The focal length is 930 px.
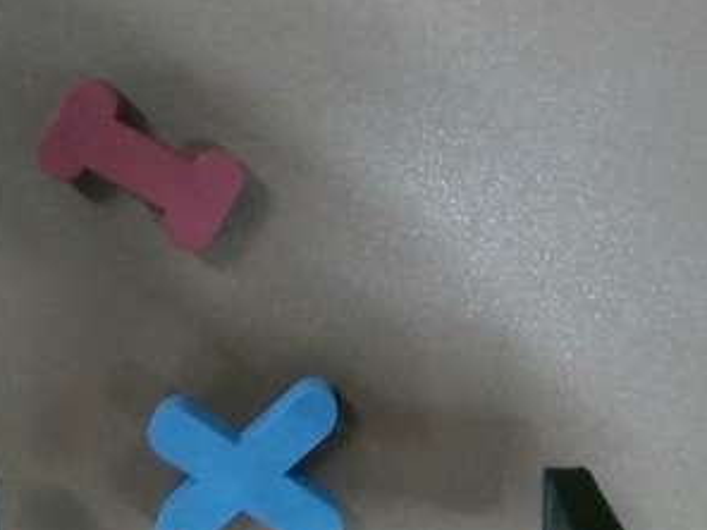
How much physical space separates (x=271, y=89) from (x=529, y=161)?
0.155ft

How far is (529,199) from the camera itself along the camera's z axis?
16.5 cm

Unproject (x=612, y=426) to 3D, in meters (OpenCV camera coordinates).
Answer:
(0.047, 0.029, 0.174)

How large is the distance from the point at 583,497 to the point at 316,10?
0.088 meters

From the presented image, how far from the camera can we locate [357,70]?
15.8 cm

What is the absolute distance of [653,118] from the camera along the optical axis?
6.49 inches

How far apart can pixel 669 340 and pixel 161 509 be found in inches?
3.74

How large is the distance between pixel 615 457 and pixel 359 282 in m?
0.057

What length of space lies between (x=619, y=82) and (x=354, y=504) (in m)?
0.089

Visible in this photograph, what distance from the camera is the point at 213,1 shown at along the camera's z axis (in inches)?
6.04

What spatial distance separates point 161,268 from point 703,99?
101 mm

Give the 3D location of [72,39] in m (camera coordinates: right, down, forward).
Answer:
(-0.048, -0.038, 0.152)

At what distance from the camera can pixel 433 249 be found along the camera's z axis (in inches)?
6.48

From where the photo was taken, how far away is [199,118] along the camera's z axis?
156 mm

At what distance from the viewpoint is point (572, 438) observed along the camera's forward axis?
0.173 metres

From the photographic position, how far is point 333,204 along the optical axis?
0.161 m

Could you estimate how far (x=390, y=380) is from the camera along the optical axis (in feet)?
0.551

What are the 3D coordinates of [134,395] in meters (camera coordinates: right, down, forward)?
(-0.038, 0.022, 0.163)
